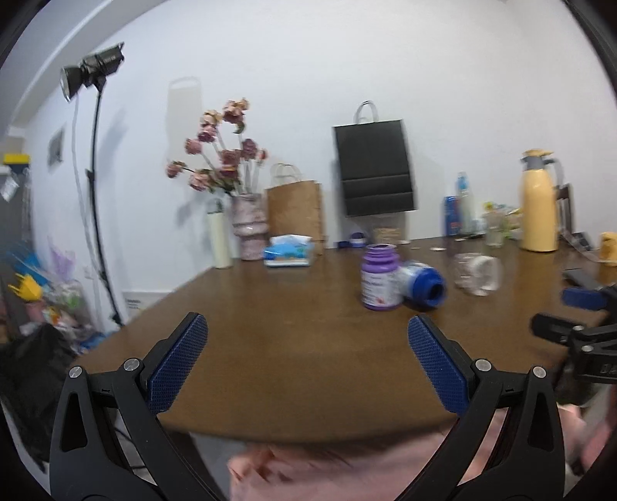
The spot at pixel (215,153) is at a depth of 89.4 centimeters.
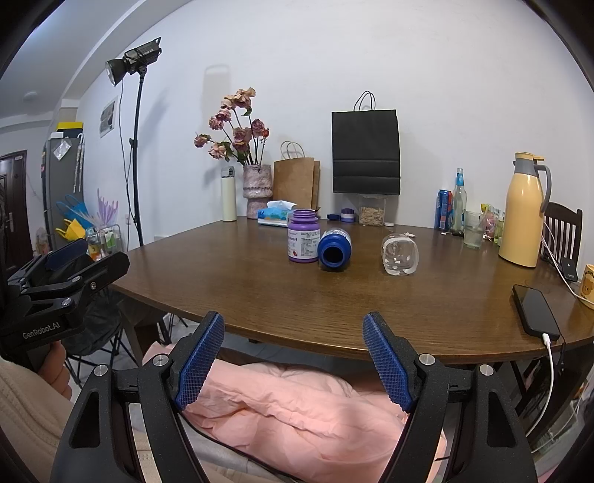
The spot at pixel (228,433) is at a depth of 22.0 centimeters.
